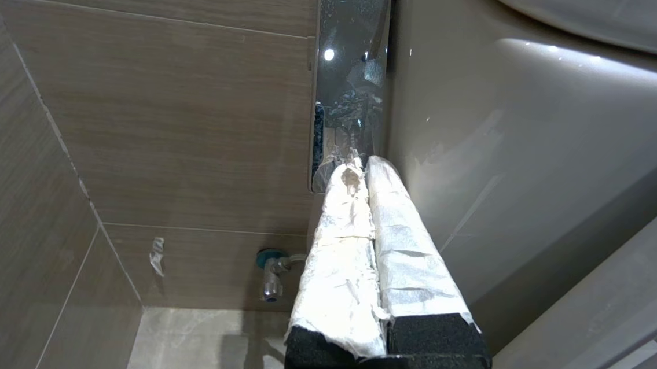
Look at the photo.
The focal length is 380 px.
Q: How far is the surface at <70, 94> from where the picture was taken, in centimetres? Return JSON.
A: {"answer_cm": 36.3}
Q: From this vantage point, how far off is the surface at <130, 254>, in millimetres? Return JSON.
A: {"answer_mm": 579}
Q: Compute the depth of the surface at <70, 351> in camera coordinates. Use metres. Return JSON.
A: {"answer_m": 0.456}
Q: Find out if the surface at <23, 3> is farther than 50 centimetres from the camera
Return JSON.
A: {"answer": false}
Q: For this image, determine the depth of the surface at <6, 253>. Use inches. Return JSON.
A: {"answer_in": 13.0}
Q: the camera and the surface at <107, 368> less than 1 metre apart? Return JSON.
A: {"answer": true}
